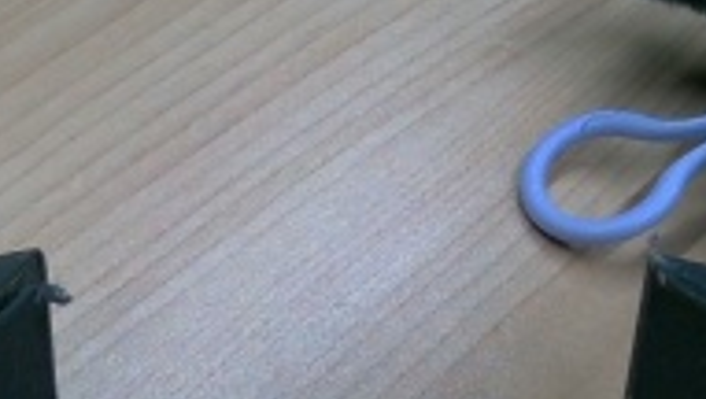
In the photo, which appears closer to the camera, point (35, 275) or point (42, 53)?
point (35, 275)

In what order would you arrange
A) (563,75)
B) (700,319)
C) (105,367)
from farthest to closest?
1. (563,75)
2. (105,367)
3. (700,319)

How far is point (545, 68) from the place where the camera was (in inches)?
6.87

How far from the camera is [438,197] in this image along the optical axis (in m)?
0.152

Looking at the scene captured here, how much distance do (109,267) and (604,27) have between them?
117 mm

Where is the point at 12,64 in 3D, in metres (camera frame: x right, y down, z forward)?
(-0.074, -0.030, 0.170)

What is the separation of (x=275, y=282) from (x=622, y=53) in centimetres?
9.2

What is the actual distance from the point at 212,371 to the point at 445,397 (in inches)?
1.47

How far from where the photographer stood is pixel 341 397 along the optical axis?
4.97 inches

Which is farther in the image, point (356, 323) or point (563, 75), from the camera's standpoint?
point (563, 75)

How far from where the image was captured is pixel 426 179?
15.5 cm

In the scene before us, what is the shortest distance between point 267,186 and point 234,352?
0.036m

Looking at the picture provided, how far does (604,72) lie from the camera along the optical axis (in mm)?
174

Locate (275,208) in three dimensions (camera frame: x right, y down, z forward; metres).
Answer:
(-0.015, 0.002, 0.149)

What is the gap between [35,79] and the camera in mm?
167

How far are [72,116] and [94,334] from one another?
52mm

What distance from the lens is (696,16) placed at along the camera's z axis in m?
0.186

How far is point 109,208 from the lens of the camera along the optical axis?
0.147 meters

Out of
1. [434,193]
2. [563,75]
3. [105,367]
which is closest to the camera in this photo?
[105,367]

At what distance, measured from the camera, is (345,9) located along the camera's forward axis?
0.184 meters

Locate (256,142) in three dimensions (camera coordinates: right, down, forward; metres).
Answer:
(-0.019, -0.011, 0.159)

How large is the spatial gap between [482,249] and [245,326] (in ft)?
0.145

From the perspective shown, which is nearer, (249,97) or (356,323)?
(356,323)
